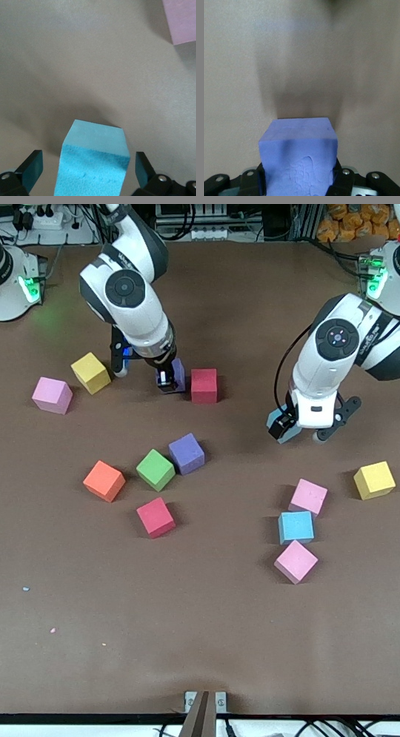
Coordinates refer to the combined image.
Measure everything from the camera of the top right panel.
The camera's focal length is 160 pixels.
the purple block at (299, 157) depth estimate - 112 mm.
the surface at (223, 23) depth estimate - 158 mm.
the surface at (358, 41) depth estimate - 165 mm.
the surface at (241, 26) depth estimate - 159 mm.
